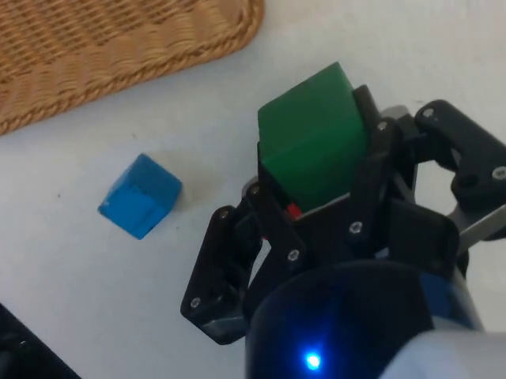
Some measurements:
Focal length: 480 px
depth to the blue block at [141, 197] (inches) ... 17
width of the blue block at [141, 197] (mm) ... 54
